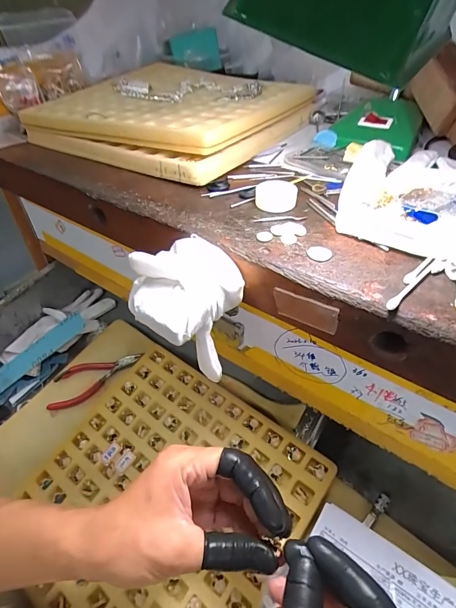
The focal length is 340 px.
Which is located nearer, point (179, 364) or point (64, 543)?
point (64, 543)

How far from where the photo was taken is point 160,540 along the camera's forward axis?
8.40 inches

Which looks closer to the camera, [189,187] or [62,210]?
[189,187]

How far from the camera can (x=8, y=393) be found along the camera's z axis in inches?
18.73

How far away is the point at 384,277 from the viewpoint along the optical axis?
0.673 feet

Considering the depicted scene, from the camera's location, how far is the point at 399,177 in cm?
29.2

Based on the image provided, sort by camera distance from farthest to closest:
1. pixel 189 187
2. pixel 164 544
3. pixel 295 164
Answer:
pixel 295 164 → pixel 189 187 → pixel 164 544

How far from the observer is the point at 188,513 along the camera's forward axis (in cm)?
23.2

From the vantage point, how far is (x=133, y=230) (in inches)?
11.37

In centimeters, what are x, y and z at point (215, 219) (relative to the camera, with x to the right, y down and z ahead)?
(-1.0, -6.3, 25.8)

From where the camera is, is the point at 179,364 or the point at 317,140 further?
the point at 179,364

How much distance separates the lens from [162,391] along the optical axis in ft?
1.35

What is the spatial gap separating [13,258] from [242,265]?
1687mm

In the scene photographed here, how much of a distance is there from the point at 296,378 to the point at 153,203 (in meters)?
0.19

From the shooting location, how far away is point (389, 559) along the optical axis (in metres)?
0.27

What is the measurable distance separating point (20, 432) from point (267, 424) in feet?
1.01

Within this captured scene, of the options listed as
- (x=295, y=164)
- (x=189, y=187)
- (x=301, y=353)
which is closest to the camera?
(x=301, y=353)

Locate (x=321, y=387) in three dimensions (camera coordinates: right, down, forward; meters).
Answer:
(0.076, 0.067, 0.278)

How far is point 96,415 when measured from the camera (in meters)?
0.41

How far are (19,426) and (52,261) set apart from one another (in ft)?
0.76

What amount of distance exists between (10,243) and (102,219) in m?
1.56

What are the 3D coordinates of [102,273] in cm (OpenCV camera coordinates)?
(-15.0, -3.7, 41.0)

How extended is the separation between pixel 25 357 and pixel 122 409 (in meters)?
0.18
